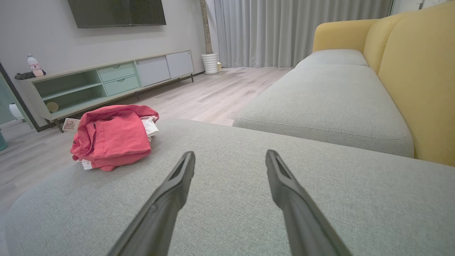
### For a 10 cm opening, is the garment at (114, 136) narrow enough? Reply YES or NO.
NO

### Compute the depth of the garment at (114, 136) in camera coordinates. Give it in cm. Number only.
36.9

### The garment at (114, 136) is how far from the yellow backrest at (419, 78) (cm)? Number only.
91.6

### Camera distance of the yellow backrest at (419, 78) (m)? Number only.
0.544

